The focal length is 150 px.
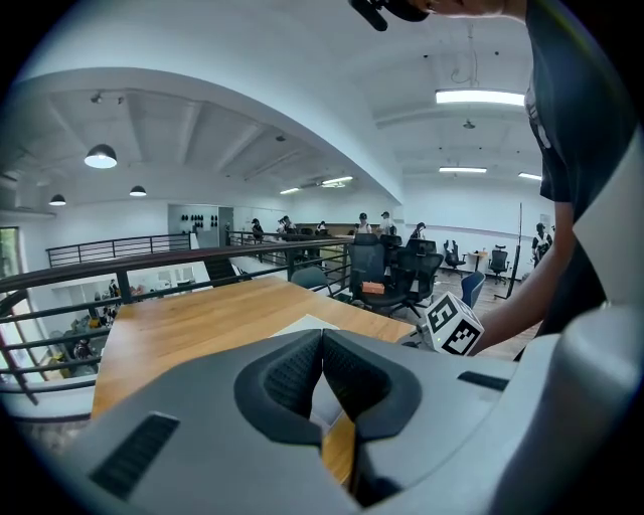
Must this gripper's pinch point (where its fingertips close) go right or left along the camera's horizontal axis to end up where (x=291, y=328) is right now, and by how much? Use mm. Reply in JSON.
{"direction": "left", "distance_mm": 104}

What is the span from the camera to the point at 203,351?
369 mm

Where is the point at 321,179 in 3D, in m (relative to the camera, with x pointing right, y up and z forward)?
(-0.038, 3.187, 5.873)

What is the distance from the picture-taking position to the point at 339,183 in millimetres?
5492

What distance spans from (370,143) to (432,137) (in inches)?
74.21

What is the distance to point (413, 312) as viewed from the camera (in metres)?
2.08

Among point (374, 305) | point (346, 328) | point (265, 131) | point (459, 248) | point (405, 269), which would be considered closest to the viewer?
point (346, 328)

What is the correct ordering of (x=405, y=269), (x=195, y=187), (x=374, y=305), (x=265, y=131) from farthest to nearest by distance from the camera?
(x=195, y=187) > (x=265, y=131) > (x=405, y=269) > (x=374, y=305)

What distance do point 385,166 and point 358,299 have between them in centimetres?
342.2

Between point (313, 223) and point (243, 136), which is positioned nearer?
point (243, 136)

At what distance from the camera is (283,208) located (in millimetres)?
6514

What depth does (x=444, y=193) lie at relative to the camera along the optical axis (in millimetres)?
4227

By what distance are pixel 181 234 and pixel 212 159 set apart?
3296 mm

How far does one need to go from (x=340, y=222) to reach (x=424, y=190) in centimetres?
339.4

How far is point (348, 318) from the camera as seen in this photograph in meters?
0.66

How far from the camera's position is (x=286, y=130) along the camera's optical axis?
1341 millimetres

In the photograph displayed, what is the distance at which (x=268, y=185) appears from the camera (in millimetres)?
6183

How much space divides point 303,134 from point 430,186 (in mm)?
5178

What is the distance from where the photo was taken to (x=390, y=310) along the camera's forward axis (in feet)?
6.62

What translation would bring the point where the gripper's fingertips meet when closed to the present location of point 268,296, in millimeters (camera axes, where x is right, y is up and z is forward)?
(-313, -170, 703)

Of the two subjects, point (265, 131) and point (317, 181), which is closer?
point (265, 131)

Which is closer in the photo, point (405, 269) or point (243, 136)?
point (405, 269)

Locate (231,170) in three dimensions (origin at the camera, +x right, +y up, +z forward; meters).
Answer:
(-3.899, 3.722, 5.477)

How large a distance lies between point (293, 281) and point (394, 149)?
4681mm

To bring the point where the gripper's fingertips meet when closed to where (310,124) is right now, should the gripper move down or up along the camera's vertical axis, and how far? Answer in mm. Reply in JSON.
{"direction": "up", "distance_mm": 1501}

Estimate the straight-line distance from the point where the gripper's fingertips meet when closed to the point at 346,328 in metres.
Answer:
0.54

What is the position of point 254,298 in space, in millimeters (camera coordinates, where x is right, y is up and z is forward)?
(-370, -227, 768)
